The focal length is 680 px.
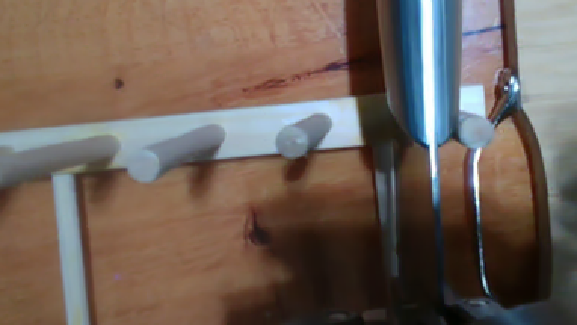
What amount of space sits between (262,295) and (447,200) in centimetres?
8.8

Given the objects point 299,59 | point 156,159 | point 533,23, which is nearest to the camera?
point 156,159

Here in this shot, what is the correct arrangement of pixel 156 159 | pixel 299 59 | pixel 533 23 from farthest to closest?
1. pixel 299 59
2. pixel 533 23
3. pixel 156 159

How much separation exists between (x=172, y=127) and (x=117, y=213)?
1.93 inches

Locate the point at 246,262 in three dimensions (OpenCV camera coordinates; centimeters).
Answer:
(-1.8, 4.2, 29.1)

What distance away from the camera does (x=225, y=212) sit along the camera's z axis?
29.1 cm

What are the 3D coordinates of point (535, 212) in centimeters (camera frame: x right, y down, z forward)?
(10.0, 2.0, 27.6)

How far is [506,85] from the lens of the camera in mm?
264

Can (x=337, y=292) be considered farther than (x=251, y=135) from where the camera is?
Yes

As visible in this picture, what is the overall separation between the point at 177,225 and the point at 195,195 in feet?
0.050

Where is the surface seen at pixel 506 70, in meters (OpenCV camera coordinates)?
(0.087, -0.037, 0.269)

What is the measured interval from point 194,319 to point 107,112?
3.77 inches

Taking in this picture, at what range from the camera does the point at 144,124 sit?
0.276 meters

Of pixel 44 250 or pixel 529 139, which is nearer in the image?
pixel 529 139

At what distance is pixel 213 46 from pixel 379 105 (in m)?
0.075

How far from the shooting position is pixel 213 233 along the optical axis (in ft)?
0.957

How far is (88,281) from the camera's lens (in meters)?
0.295

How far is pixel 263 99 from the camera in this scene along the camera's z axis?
28.6cm

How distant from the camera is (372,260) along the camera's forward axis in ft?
0.939

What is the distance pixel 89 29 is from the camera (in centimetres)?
29.1

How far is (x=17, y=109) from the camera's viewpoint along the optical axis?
297 millimetres

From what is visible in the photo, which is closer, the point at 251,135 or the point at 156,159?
the point at 156,159

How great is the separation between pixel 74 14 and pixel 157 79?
45 millimetres
